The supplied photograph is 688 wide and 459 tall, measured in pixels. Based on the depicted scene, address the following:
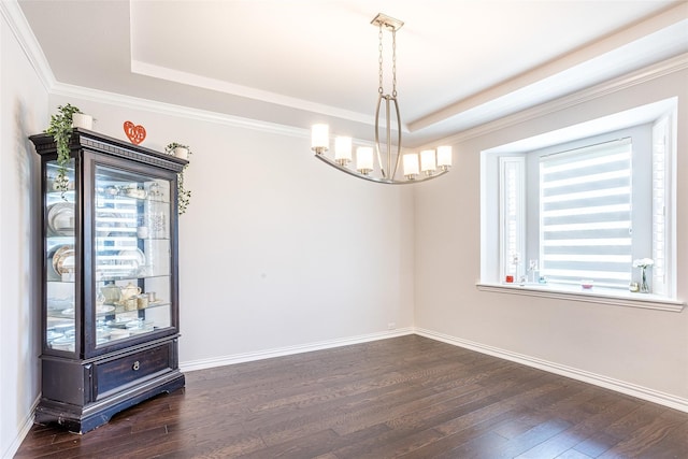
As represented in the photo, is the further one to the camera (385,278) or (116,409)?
(385,278)

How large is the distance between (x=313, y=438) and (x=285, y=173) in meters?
2.86

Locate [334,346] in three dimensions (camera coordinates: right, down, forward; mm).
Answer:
(-113, 1452, 4680)

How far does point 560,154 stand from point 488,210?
0.97 metres

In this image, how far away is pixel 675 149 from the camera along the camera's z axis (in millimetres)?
2984

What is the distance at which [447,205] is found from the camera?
4957 millimetres

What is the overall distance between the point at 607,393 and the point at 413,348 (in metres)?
1.97

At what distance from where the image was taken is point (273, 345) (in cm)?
430

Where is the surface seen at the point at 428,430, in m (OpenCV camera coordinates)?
(0.58, 1.38, 2.59)

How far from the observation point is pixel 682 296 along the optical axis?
2928mm

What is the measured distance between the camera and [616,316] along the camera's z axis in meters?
3.30

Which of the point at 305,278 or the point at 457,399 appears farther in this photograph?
the point at 305,278

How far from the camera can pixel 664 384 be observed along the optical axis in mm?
2988

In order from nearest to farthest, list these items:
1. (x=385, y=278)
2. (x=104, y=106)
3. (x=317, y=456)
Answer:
(x=317, y=456)
(x=104, y=106)
(x=385, y=278)

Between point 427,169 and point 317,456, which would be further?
point 427,169

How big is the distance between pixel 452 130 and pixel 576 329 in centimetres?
256

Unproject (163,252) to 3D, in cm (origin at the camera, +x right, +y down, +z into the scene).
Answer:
(-162, 20, 340)

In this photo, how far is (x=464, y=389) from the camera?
331 centimetres

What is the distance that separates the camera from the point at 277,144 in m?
4.41

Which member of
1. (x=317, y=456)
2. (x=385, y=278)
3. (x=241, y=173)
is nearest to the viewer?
(x=317, y=456)

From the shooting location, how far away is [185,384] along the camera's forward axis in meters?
3.43

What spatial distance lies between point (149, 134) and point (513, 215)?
13.6 ft

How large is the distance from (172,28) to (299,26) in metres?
0.89
